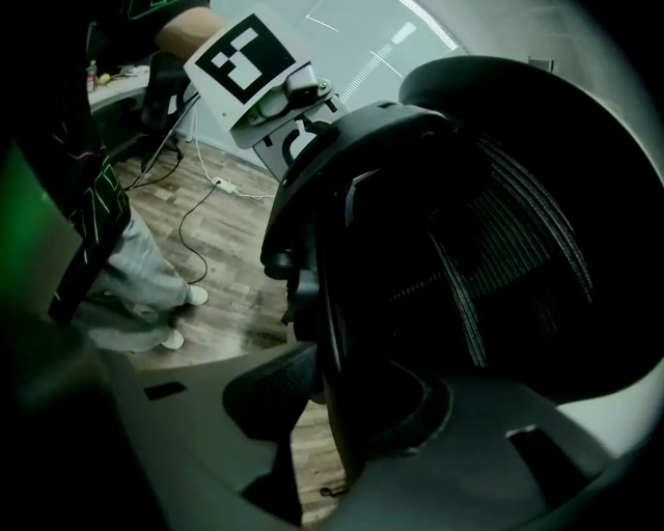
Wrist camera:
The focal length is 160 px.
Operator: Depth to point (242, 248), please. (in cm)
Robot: Roughly 108.2 centimeters.
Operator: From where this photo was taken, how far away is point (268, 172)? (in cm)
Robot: Maybe 168.5 centimeters.
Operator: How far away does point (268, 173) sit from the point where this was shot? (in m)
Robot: Approximately 1.674 meters.
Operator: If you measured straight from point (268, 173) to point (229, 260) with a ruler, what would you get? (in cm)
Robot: Estimated: 128.8 centimeters.
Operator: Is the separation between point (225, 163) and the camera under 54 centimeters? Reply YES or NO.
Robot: NO
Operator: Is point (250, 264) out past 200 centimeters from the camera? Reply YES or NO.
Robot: NO
